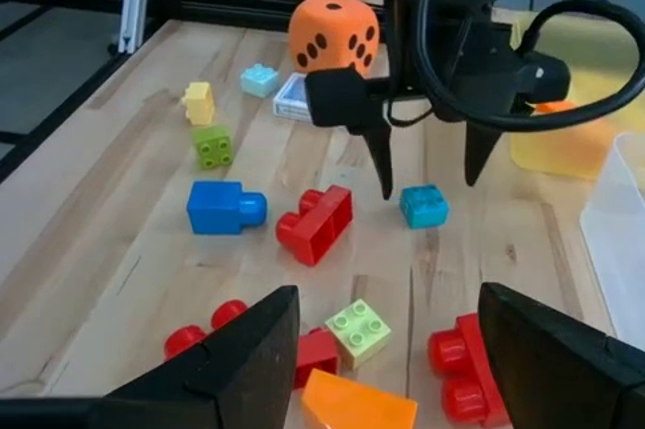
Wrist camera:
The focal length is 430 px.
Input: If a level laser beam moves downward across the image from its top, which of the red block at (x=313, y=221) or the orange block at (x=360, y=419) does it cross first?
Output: the red block
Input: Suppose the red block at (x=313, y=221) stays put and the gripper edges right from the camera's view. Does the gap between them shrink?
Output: no
